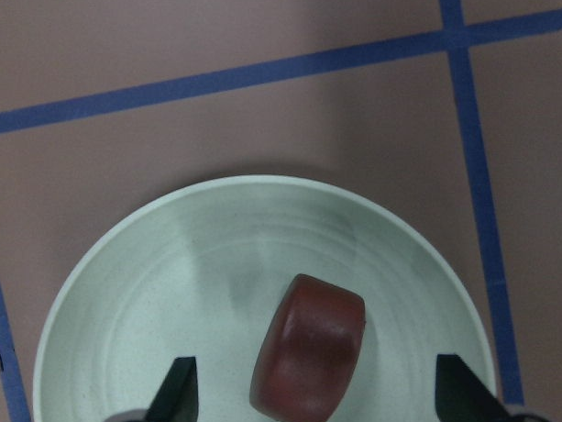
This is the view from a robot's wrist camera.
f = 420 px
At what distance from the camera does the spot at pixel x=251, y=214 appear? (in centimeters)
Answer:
19.4 cm
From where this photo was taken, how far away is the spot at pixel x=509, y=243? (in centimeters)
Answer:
20.3 cm
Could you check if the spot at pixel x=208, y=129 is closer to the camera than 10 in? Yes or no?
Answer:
Yes
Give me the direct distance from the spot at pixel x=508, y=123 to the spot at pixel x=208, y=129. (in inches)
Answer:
5.6 in
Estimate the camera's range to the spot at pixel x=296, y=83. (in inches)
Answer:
7.9 in
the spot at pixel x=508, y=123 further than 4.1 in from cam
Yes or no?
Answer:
Yes
